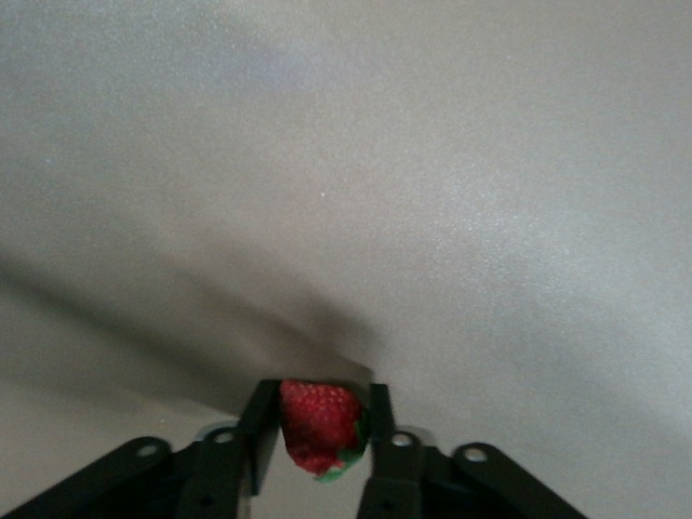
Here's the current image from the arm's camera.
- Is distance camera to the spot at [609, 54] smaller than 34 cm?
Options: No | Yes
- Yes
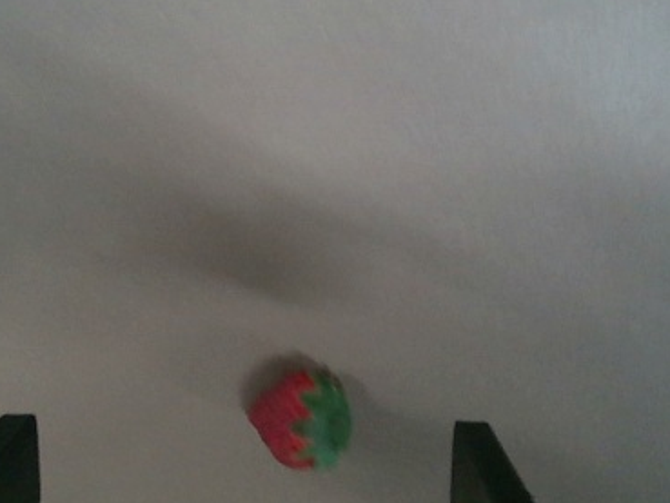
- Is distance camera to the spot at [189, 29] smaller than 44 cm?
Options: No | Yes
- Yes
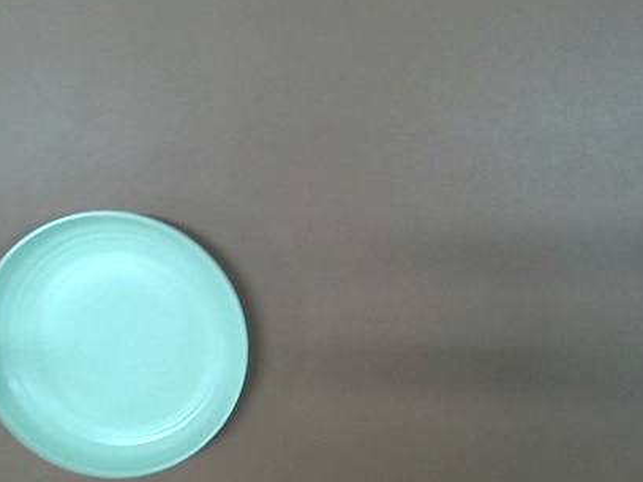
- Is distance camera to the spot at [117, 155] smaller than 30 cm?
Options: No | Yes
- No
